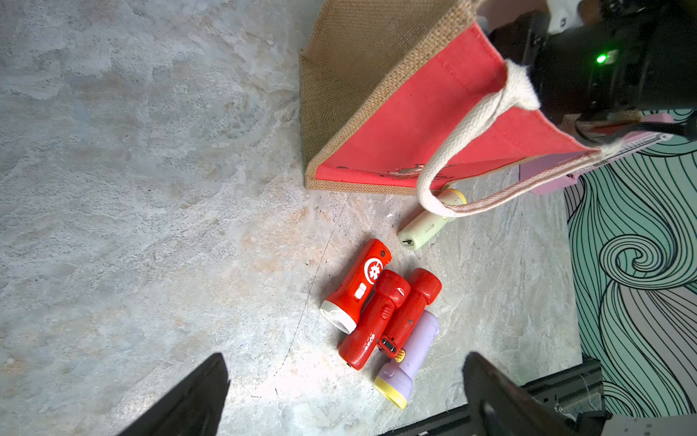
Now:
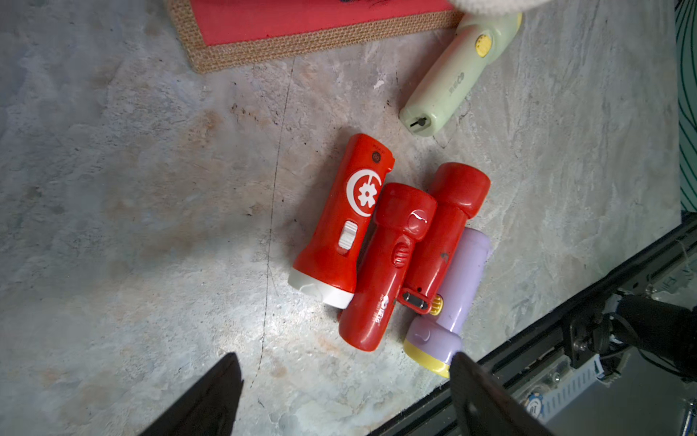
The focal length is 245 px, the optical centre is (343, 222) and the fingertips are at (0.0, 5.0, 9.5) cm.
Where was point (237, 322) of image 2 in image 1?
[281, 326]
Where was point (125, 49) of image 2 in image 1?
[279, 171]
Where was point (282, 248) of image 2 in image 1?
[318, 289]
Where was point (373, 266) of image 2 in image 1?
[369, 314]
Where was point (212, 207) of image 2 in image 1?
[290, 254]
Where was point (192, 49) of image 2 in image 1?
[309, 179]
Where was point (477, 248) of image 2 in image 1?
[430, 325]
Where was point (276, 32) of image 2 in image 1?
[346, 180]
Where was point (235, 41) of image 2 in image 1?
[327, 179]
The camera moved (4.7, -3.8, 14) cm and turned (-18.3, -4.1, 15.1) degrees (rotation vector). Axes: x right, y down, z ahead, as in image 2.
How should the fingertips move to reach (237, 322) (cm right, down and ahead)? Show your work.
Same point in image 1: (281, 326)
Lens distortion: small
Without the rotation = (281, 326) rotated by (18.3, 4.1, -15.1) degrees = (320, 251)
Parallax in x = 320 - 237 = 83 px
Pixels from centre = 320 - 343 = -23 px
Depth = (focal length * move right - pixels from centre * move ahead) / parallax = (245 * 4.7 - (-23) * 14) / 83 = (1151.5 - (-322)) / 83 = 1473.5 / 83 = 17.8 cm
Right of the camera ~ -7.7 cm
Down from the camera ~ 6.8 cm
Offset = (right, down, depth) - fingertips = (-7.7, 6.8, 17.8) - (0.0, 5.0, 9.5) = (-7.7, 1.8, 8.3) cm
Between the fingers? no
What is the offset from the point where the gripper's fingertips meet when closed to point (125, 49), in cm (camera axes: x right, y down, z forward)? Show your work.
Same point in image 1: (279, 171)
Lens distortion: small
Without the rotation = (279, 171) rotated by (18.3, 4.1, -15.1) degrees = (268, 102)
Parallax in x = 268 - 125 = 143 px
Pixels from centre = 268 - 343 = -75 px
Depth = (focal length * move right - pixels from centre * move ahead) / parallax = (245 * 4.7 - (-75) * 14) / 143 = (1151.5 - (-1050)) / 143 = 2201.5 / 143 = 15.4 cm
Right of the camera ~ -13.8 cm
Down from the camera ~ -10.2 cm
Offset = (right, down, depth) - fingertips = (-13.8, -10.2, 15.4) - (0.0, 5.0, 9.5) = (-13.8, -15.2, 5.9) cm
Between the fingers? no
